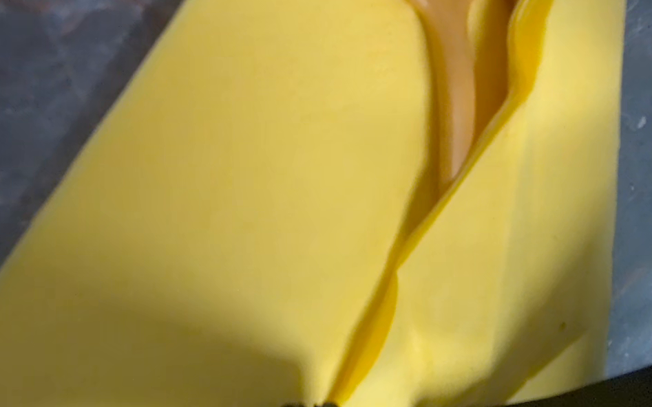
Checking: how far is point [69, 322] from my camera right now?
0.072 m
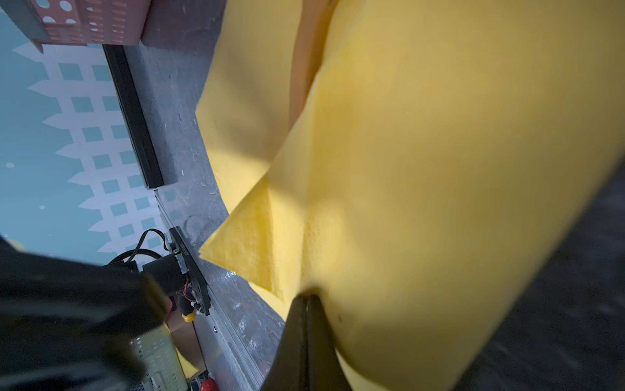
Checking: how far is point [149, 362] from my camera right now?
0.568 m
